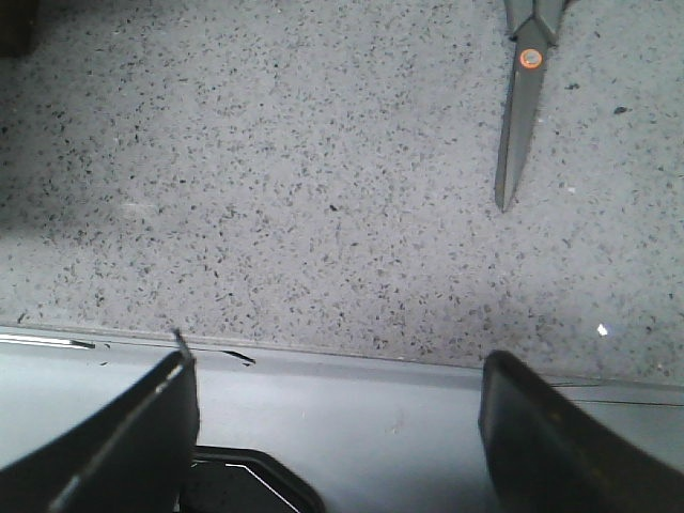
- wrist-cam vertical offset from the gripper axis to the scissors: up 3.3 inches
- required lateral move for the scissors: right
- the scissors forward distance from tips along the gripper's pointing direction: 7.8 inches
